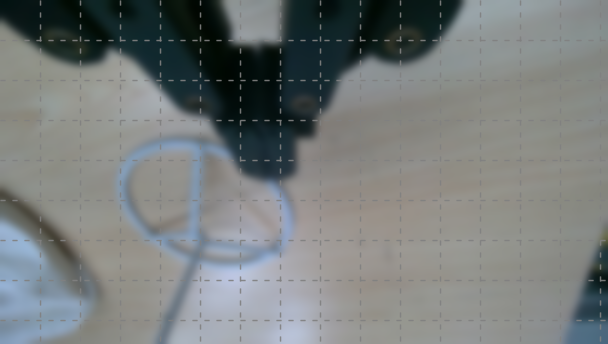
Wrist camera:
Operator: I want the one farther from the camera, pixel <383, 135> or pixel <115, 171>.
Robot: Pixel <115, 171> lies farther out.
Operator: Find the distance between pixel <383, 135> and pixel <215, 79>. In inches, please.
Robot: That's roughly 5.5 inches.
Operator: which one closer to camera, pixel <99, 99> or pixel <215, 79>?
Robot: Pixel <215, 79>, by the look of it.
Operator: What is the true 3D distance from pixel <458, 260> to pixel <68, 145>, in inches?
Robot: Straight line: 12.3 inches.
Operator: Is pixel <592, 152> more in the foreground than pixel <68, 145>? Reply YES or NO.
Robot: YES.
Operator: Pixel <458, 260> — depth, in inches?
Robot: Maybe 10.0 inches.
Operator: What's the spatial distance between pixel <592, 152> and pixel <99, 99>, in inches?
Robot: Somewhere around 12.0 inches.
